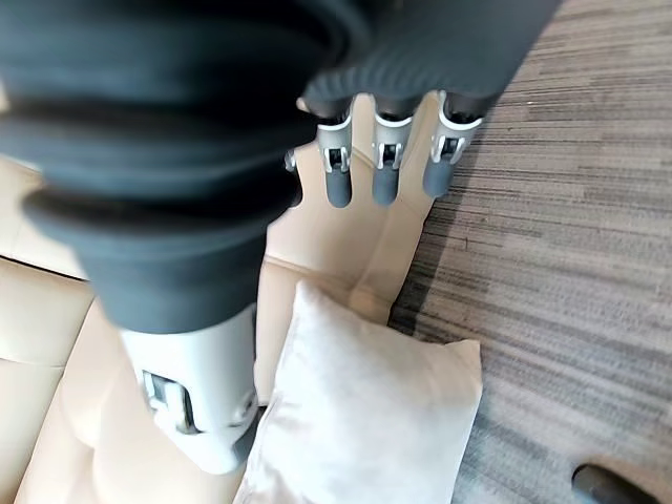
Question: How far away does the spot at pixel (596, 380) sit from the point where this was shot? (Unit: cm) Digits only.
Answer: 47.9

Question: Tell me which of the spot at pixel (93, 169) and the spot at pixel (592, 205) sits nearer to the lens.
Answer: spot at pixel (93, 169)

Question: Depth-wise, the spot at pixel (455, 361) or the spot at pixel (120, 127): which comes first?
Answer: spot at pixel (120, 127)

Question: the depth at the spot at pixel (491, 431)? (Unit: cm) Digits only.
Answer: 52.9

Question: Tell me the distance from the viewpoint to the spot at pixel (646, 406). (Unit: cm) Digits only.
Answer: 44.2

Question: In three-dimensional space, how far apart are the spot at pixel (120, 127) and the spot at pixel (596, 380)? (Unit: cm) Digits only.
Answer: 63.4

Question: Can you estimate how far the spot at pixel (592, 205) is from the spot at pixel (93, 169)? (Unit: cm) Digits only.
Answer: 67.8

